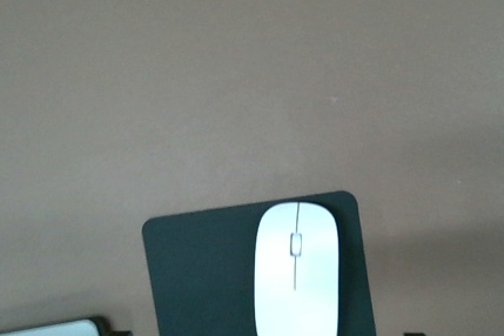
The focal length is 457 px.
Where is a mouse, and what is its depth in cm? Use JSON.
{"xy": [297, 283], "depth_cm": 30.2}
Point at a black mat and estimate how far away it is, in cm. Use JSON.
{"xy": [200, 297], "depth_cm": 33.8}
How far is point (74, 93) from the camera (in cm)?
34.5
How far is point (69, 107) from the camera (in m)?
0.346
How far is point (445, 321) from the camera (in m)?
0.316
